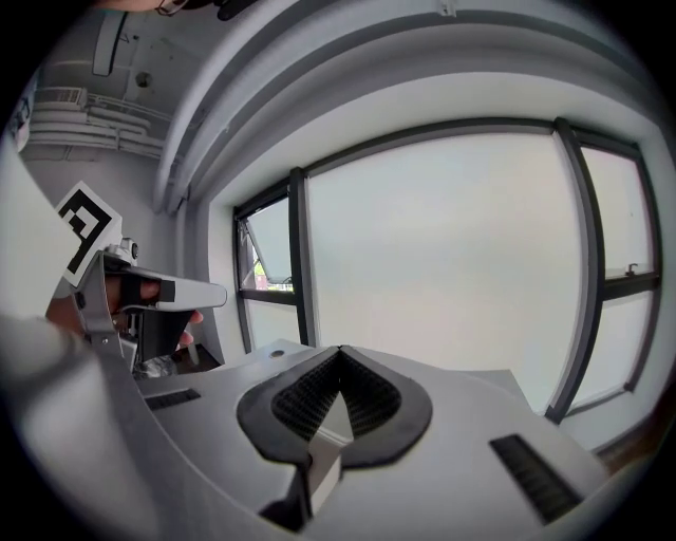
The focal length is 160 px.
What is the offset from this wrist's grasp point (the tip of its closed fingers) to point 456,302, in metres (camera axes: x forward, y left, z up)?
(0.536, -0.551, -0.102)

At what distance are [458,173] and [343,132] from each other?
2.017 ft

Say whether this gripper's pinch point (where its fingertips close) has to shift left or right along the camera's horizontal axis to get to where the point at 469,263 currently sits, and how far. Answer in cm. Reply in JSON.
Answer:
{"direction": "right", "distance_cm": 59.4}

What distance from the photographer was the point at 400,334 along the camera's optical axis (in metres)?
0.78

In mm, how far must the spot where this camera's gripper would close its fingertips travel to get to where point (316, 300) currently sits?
948

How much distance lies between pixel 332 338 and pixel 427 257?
0.75 meters

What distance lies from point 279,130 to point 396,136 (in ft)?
2.11

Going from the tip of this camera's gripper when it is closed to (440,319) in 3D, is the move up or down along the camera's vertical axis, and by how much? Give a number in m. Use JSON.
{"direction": "down", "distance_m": 0.189}

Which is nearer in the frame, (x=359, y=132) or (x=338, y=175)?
(x=359, y=132)

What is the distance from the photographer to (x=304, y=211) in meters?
1.01

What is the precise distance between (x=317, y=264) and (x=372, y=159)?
0.73 meters

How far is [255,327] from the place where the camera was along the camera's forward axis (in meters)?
1.45

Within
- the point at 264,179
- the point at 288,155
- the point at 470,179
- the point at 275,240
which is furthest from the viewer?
the point at 275,240

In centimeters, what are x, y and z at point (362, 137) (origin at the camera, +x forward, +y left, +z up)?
(72.6, -12.2, 72.6)

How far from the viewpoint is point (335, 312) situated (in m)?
0.97

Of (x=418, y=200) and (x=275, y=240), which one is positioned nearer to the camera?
(x=418, y=200)

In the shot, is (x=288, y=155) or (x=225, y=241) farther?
(x=225, y=241)

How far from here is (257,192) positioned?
48.34 inches

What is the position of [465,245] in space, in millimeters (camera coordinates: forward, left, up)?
(617, -570, 110)

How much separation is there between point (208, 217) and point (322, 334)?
1480 mm

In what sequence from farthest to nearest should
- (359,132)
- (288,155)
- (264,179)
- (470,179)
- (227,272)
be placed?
(227,272) → (264,179) → (288,155) → (359,132) → (470,179)

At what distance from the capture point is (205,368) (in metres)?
1.40

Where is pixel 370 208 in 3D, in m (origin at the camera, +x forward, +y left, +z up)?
(0.832, -0.162, 0.334)

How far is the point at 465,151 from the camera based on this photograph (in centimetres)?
56.4

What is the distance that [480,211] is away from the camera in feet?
1.87

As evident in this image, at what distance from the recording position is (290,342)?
0.66 metres

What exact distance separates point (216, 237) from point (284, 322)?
104.7 centimetres
